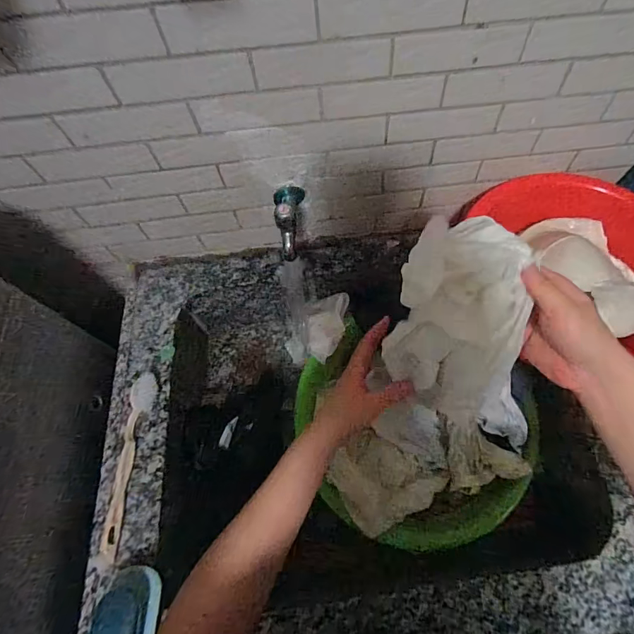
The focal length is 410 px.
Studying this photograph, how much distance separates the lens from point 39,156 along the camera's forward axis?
52.3cm

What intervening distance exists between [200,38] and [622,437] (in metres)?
0.511

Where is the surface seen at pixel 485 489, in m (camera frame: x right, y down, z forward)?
(0.265, 0.265, 0.652)

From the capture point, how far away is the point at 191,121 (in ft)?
1.567

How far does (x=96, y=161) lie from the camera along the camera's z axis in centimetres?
53.0

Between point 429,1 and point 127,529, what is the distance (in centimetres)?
71.8

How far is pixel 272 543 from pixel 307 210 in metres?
0.447

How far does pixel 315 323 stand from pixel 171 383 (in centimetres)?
25.1

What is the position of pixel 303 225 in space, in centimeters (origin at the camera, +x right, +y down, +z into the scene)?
(-2.1, -15.6, 67.9)

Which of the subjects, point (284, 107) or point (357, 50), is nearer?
point (357, 50)

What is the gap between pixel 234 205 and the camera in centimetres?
62.4

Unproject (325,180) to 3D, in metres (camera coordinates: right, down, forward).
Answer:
(0.014, -0.204, 0.588)

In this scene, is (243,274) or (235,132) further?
(243,274)

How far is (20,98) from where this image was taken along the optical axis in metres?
0.435

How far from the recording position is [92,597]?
1.814 ft

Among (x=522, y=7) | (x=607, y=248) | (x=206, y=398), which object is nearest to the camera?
(x=522, y=7)

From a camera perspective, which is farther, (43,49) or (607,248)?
(607,248)

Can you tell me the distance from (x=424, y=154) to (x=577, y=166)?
0.256 meters

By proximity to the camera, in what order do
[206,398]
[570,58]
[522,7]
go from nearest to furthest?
[522,7], [570,58], [206,398]

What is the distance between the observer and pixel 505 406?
1.914 feet

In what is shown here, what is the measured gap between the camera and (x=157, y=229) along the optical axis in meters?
0.682

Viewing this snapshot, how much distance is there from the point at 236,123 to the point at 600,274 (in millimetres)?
528

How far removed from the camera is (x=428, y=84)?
1.476 ft
